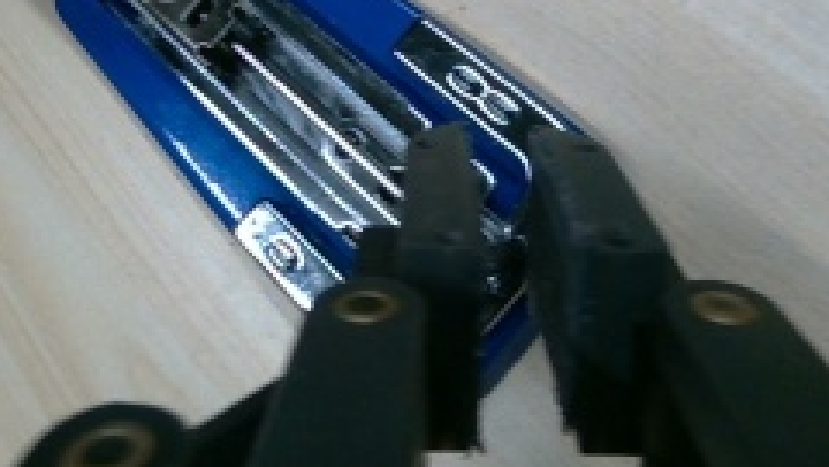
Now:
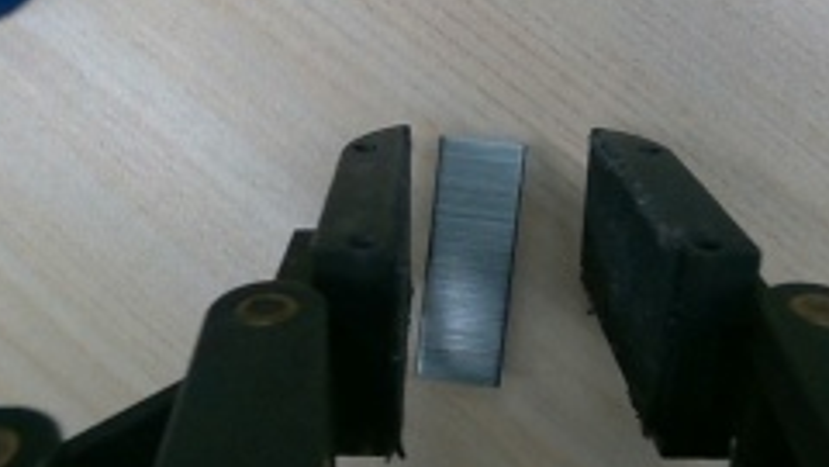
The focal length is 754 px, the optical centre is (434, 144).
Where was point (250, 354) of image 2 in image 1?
on the gripper
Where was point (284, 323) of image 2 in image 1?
on the gripper
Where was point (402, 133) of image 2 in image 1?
on the gripper
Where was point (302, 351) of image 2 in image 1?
on the gripper
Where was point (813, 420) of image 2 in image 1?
on the gripper
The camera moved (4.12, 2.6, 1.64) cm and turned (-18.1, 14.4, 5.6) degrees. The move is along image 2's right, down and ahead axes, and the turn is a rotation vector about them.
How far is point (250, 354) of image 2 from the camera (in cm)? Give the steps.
Match in image 1: it moves with the camera, so can't triangulate
Depth by eye ≈ 6.3 cm
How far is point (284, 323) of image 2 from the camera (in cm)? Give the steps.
Match in image 1: it moves with the camera, so can't triangulate
Depth by eye ≈ 6.7 cm
